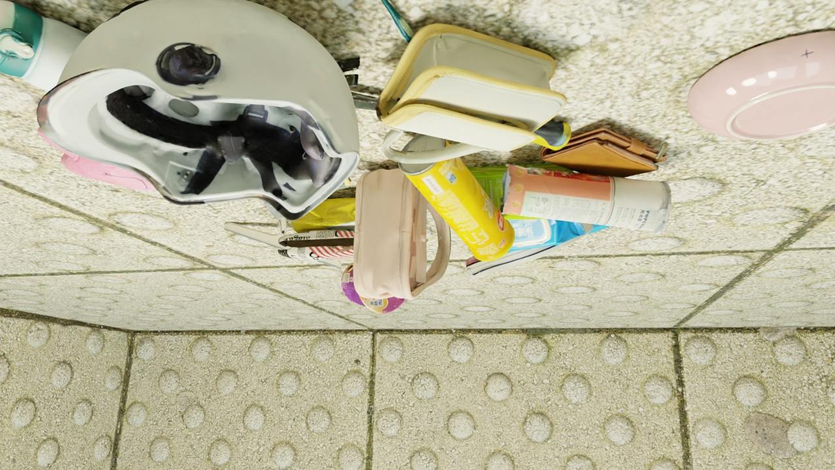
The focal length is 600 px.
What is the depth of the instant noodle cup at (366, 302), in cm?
112.2
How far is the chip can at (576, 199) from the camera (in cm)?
81.0
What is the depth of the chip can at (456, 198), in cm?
81.5
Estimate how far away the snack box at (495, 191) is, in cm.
87.9
